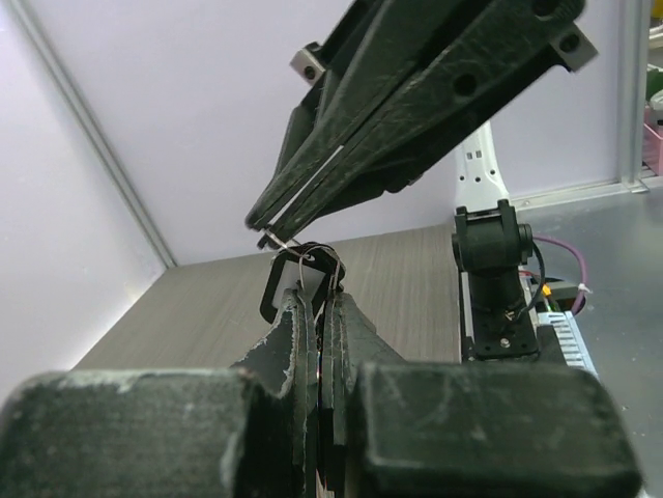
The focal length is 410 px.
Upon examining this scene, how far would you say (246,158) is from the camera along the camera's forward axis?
84.2cm

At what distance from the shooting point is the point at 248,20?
2.307 ft

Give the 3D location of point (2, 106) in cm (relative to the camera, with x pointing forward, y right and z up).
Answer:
(72.6, -59.5, 26.1)

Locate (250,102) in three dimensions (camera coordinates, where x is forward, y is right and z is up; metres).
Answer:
(0.778, -0.158, 0.285)

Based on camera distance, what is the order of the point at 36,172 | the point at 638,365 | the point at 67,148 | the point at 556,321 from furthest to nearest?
the point at 67,148, the point at 36,172, the point at 556,321, the point at 638,365

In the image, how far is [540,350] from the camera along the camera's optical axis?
0.459 metres

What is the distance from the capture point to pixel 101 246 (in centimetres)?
87.4

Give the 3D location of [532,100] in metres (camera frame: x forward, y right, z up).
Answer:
(0.676, 0.336, 0.253)

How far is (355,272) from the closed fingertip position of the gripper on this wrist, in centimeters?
58.8

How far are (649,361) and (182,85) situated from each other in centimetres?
84.6

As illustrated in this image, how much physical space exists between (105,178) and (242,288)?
1.376ft

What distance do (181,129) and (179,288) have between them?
1.123 ft

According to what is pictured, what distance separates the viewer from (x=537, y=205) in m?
0.727

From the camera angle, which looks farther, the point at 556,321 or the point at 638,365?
the point at 556,321

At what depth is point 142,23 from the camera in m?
0.746

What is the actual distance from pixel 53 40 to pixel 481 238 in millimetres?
899

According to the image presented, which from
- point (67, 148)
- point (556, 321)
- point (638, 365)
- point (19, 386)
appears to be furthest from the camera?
point (67, 148)

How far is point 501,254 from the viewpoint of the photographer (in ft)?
1.478

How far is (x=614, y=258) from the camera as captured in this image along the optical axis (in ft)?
1.826

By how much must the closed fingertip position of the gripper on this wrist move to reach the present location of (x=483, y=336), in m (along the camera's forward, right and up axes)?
(0.347, 0.188, -0.086)

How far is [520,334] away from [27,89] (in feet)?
3.115

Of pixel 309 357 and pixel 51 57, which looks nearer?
pixel 309 357

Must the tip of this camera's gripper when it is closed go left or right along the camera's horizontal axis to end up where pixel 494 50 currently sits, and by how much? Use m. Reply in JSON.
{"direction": "right", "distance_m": 0.055}

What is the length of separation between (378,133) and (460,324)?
1.526 ft

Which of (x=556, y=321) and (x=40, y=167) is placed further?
(x=40, y=167)

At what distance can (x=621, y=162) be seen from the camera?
0.692 meters

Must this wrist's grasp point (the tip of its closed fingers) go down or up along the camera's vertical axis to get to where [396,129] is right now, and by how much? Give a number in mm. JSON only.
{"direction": "up", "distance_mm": 57}
